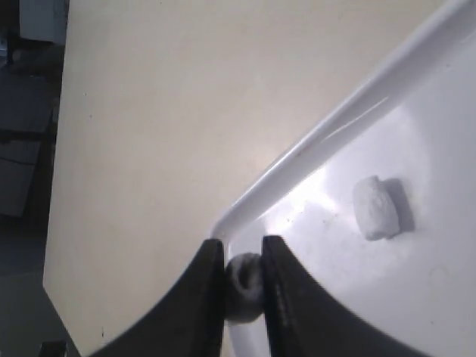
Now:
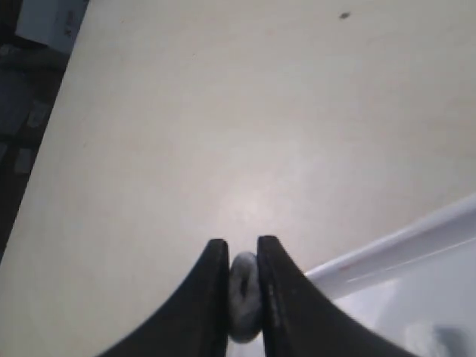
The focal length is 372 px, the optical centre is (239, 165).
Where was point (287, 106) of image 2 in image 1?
[239, 23]
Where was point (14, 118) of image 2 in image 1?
[39, 118]
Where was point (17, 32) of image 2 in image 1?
[21, 35]
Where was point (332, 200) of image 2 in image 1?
[285, 98]
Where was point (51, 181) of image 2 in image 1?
[72, 159]
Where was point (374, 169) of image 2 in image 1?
[314, 56]
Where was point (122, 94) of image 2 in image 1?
[110, 61]
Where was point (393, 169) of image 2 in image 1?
[328, 52]
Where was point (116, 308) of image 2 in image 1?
[137, 249]
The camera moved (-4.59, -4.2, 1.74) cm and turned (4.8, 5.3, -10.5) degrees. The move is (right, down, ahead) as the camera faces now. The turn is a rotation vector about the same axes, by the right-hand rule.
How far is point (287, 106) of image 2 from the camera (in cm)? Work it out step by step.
Same point in image 1: (239, 23)
Lens distortion: small
With the camera's turn undone = (239, 23) rotated by (-4.8, -5.3, 10.5) degrees = (228, 57)
Disparity in x = 228 - 287 = -59 px
Pixels from centre = 228 - 239 = -11 px
Depth = (focal length · move right - pixels from centre · move ahead) / disparity = (372 · (-4.59) - (-11) · 1.74) / (-59) = (-1707.48 - (-19.14)) / (-59) = -1688.34 / (-59) = 28.6 cm
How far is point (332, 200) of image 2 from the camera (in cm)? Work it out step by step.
Same point in image 1: (285, 98)
Lens distortion: small
With the camera's turn undone = (285, 98) rotated by (-4.8, -5.3, 10.5) degrees = (259, 136)
Disparity in x = 259 - 332 = -73 px
Pixels from centre = 259 - 239 = 20 px
Depth = (focal length · move right - pixels from centre · move ahead) / disparity = (372 · (-4.59) - 20 · 1.74) / (-73) = (-1707.48 - 34.8) / (-73) = -1742.28 / (-73) = 23.9 cm
